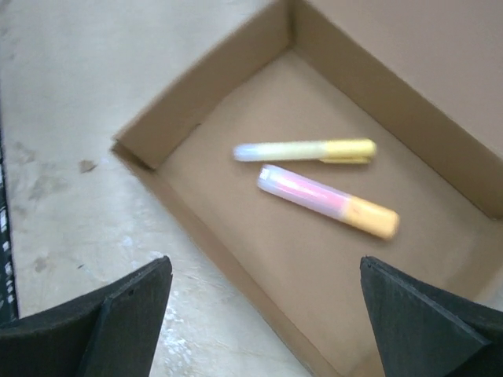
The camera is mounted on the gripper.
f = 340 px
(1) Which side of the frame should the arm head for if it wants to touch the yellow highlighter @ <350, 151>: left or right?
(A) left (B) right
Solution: B
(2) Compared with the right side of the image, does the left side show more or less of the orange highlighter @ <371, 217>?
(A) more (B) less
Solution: B
